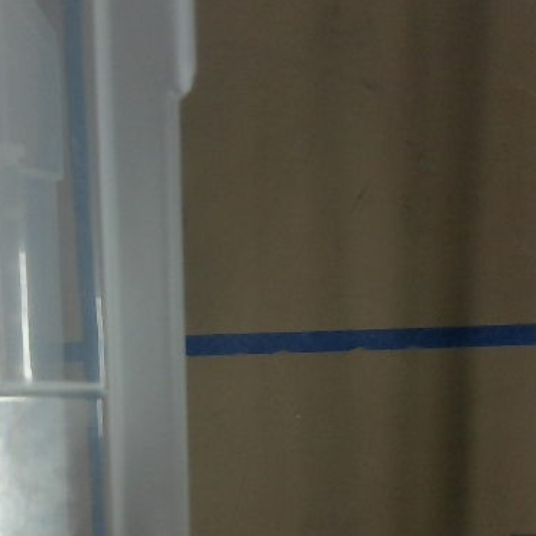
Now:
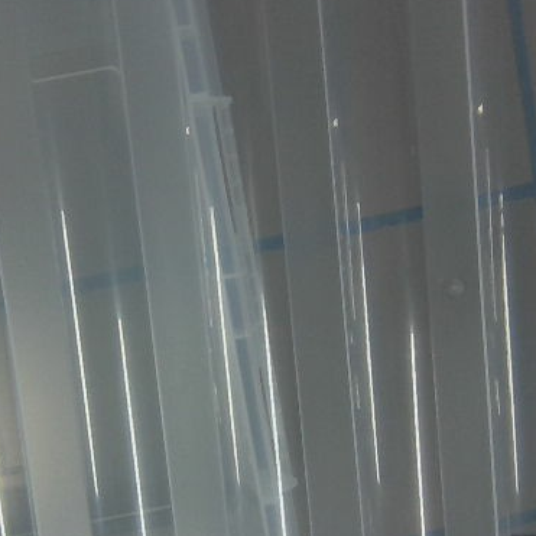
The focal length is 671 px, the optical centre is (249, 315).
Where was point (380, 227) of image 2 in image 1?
[353, 347]
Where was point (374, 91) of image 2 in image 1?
[379, 145]
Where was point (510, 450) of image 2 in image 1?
out of view
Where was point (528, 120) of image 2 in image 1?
out of view
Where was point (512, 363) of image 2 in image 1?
out of view
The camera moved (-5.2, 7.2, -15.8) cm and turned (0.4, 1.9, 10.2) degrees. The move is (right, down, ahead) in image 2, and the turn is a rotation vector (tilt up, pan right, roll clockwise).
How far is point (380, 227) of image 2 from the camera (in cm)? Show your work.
Same point in image 1: (353, 347)
Lens distortion: small
Without the rotation = (353, 347) rotated by (-0.4, -1.9, -10.2) degrees = (335, 335)
Parallax in y = 335 - 227 = 108 px
Pixels from centre = 335 - 315 = 20 px
Depth = (focal length · move down - pixels from centre · move ahead) / parallax = (671 · 7.2 - 20 · (-15.8)) / 108 = (4831.2 - (-316)) / 108 = 5147.2 / 108 = 47.7 cm
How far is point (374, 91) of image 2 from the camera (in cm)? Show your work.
Same point in image 1: (379, 145)
Lens distortion: small
Without the rotation = (379, 145) rotated by (-0.4, -1.9, -10.2) degrees = (325, 133)
Parallax in x = 325 - 374 = -49 px
Pixels from centre = 325 - 249 = 76 px
Depth = (focal length · move right - pixels from centre · move ahead) / parallax = (671 · (-5.2) - 76 · (-15.8)) / (-49) = (-3489.2 - (-1200.8)) / (-49) = -2288.4 / (-49) = 46.7 cm
